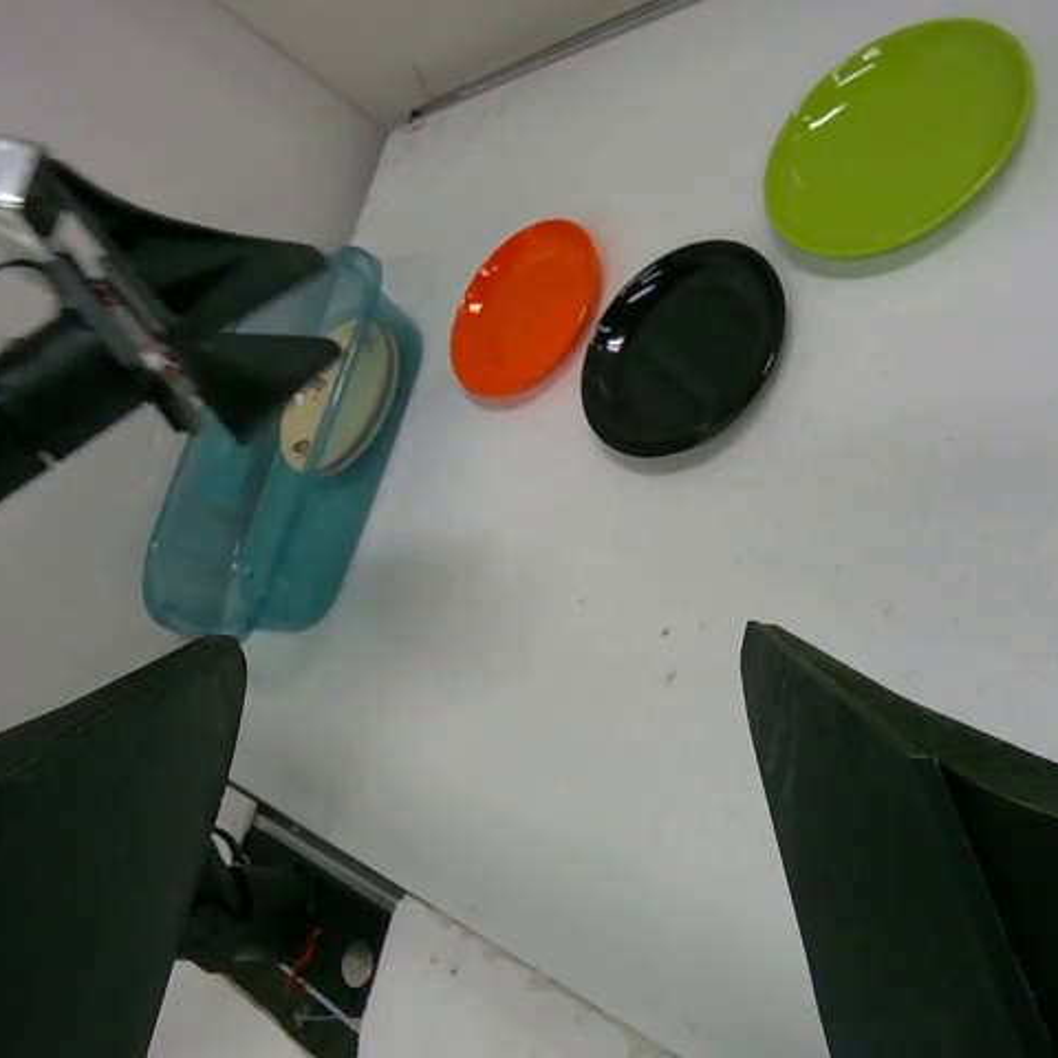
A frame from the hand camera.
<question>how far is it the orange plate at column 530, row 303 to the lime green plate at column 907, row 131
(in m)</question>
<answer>0.287 m</answer>
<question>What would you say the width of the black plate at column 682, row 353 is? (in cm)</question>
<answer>14.7 cm</answer>
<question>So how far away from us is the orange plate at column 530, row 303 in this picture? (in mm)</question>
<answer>679 mm</answer>
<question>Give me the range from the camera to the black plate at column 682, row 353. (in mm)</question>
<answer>556 mm</answer>
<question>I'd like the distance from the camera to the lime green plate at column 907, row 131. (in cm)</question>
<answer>49.4 cm</answer>
